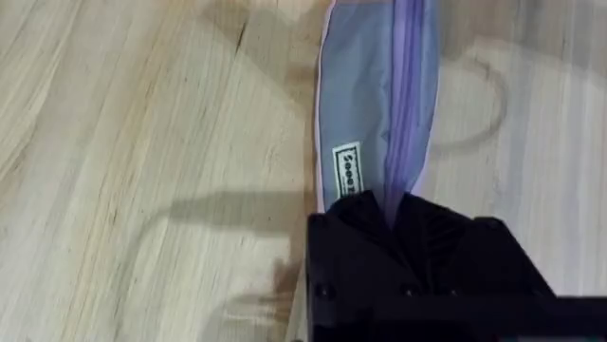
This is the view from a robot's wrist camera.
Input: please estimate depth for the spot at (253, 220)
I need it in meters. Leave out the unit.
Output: 0.266
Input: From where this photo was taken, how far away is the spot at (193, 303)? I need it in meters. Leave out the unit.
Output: 0.255
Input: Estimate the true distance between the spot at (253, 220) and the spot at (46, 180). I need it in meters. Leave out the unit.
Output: 0.162
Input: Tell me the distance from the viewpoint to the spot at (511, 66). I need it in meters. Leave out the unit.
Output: 0.295
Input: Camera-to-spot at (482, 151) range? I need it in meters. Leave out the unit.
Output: 0.281
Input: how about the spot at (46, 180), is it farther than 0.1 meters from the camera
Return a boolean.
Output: True
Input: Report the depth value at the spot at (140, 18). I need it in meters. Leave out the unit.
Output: 0.291
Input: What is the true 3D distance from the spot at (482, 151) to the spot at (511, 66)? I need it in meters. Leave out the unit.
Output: 0.081
